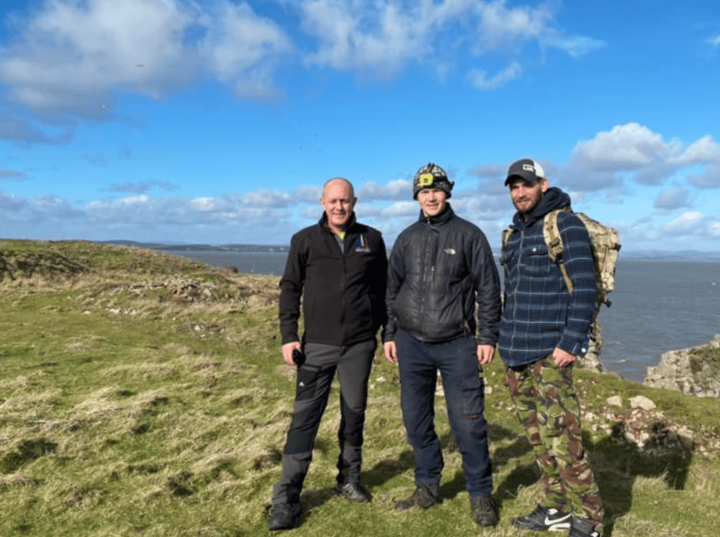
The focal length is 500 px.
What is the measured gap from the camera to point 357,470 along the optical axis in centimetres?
556

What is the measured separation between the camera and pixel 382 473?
6.49 meters

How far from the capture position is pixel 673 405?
10.5 metres

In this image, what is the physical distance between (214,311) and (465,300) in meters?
14.7

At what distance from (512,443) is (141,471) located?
5.68 m

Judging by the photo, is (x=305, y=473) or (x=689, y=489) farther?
(x=689, y=489)

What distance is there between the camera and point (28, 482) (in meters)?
5.54

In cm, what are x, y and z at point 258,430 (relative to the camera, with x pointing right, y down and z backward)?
(-155, 248, -762)

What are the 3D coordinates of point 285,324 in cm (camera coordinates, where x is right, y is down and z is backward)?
(-78, 59, -523)

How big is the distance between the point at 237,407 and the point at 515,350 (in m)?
5.84

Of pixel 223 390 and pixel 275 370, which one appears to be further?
pixel 275 370

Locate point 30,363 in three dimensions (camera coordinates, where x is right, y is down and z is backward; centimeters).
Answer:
(-698, 202, -1073)

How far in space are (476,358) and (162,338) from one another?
12.3m

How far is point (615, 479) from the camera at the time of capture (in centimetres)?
717

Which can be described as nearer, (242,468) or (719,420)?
(242,468)

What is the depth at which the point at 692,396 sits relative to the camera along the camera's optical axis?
37.3 feet

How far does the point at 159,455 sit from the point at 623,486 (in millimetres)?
6383

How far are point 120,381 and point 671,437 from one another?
35.9 feet

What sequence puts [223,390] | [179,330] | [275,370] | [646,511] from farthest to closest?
[179,330] > [275,370] > [223,390] > [646,511]

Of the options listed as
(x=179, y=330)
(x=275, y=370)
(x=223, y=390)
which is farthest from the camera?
(x=179, y=330)

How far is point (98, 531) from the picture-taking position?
4654mm

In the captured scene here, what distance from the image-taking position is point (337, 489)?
566cm

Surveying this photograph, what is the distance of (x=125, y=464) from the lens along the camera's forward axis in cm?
618
